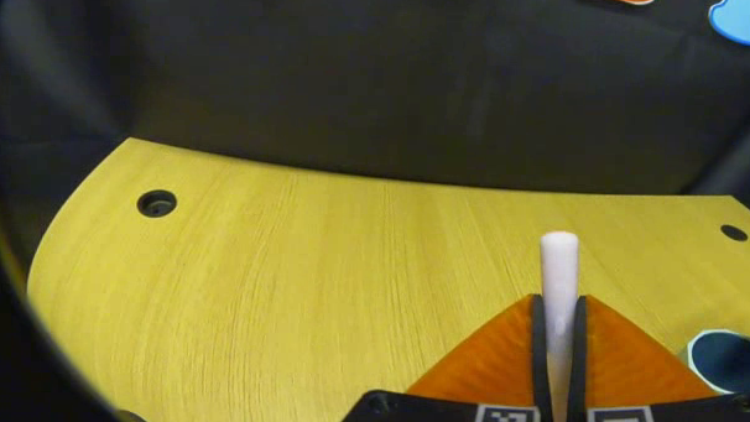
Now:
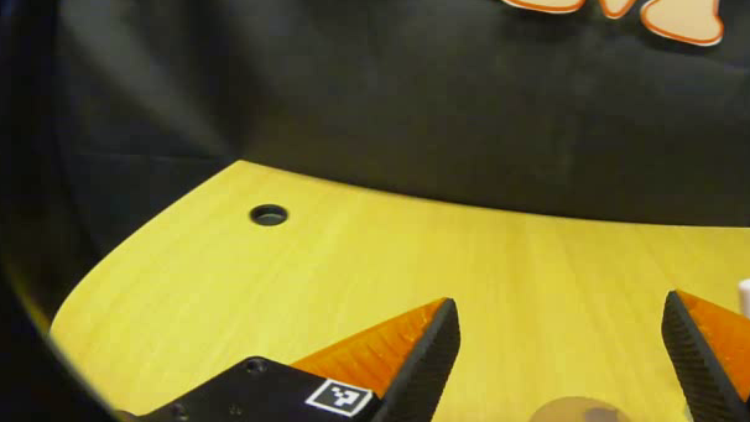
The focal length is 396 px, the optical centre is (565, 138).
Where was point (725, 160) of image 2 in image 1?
[649, 126]
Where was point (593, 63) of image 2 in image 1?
[512, 18]
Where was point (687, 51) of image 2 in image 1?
[618, 9]
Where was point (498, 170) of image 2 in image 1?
[402, 137]
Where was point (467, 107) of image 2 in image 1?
[367, 67]
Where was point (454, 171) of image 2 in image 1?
[354, 140]
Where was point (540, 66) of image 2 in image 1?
[450, 20]
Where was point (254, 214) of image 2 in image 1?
[143, 202]
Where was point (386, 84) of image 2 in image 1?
[279, 43]
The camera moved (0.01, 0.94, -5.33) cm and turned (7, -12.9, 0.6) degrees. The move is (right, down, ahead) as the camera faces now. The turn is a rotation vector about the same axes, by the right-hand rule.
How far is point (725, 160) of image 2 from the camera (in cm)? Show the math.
In image 1: (649, 126)
Lens distortion: too large to triangulate
Estimated depth ≈ 63.8 cm
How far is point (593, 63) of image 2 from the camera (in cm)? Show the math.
In image 1: (512, 18)
Lens distortion: too large to triangulate
Estimated depth ≈ 52.6 cm
